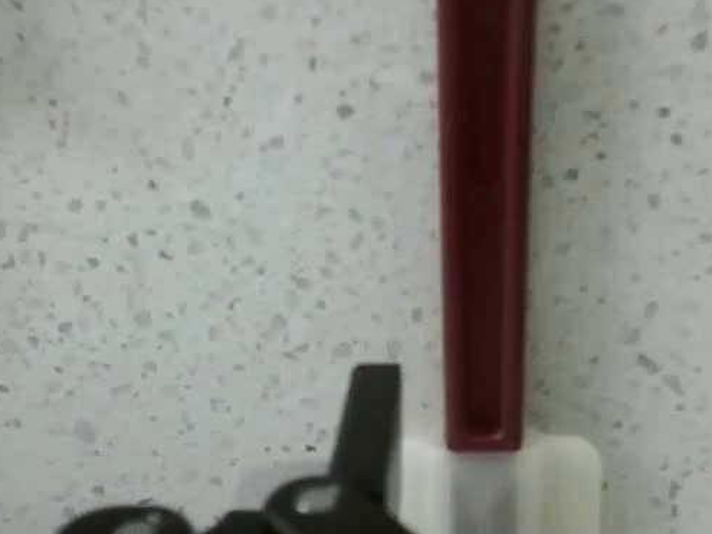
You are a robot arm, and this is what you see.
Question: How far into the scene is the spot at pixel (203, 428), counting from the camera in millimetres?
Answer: 229

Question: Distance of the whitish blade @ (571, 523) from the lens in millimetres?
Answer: 222

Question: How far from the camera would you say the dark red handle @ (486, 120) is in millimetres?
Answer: 187

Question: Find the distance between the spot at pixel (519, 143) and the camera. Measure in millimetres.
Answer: 188

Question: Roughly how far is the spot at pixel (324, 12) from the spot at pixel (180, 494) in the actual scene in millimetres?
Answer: 109

